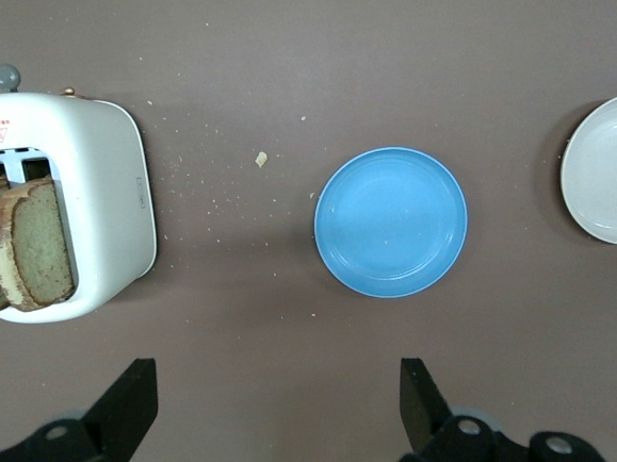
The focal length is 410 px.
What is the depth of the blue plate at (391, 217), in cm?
53.3
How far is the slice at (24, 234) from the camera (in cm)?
34.3
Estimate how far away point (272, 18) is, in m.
0.511
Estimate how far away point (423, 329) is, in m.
0.585
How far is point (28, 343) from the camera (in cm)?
57.5
